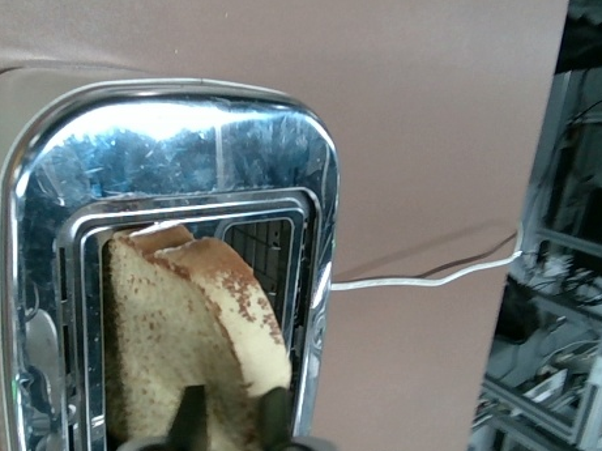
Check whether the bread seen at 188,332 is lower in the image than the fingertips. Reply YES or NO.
NO
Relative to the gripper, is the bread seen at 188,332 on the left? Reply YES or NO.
YES
